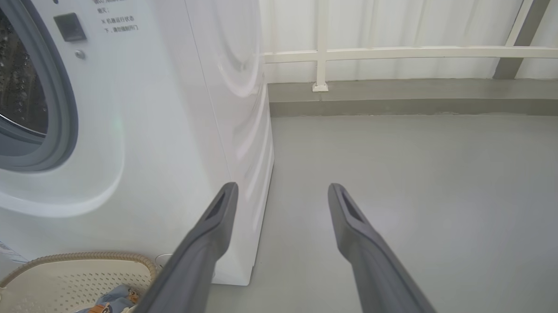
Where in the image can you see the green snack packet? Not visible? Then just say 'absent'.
absent
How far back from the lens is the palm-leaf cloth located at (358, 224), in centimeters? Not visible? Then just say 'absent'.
absent
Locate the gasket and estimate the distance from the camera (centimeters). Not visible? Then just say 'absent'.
(62, 106), 24.5 centimeters
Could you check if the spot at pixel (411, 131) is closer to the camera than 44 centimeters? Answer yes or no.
No
